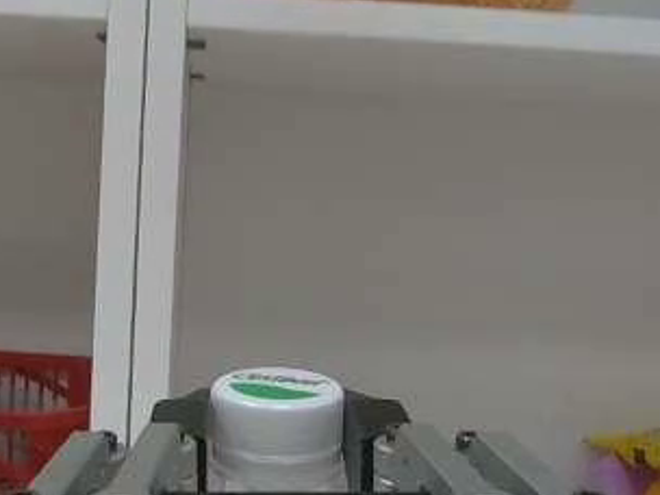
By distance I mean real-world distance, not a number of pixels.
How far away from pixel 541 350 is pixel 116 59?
1.404 ft

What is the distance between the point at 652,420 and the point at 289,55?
0.435m

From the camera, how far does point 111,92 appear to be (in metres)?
0.399

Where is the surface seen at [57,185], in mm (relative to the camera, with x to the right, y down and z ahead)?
(-205, -47, 622)

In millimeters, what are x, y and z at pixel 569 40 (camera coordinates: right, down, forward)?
(117, -102, 428)

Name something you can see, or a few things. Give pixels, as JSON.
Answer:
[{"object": "green label", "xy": [272, 391]}]

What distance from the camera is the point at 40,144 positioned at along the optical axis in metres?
0.618

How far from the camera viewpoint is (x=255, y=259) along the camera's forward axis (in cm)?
64.7

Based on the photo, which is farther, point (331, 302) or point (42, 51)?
point (331, 302)

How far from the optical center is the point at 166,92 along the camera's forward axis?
15.86 inches

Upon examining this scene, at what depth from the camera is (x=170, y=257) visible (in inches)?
16.06

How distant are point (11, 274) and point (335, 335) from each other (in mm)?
251

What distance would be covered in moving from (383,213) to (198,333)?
6.61 inches

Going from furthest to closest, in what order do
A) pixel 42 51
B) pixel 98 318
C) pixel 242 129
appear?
pixel 242 129
pixel 42 51
pixel 98 318

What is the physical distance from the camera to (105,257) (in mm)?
404

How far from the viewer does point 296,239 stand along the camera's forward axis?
651mm

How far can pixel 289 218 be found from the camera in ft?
2.127

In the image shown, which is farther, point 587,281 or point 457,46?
point 587,281
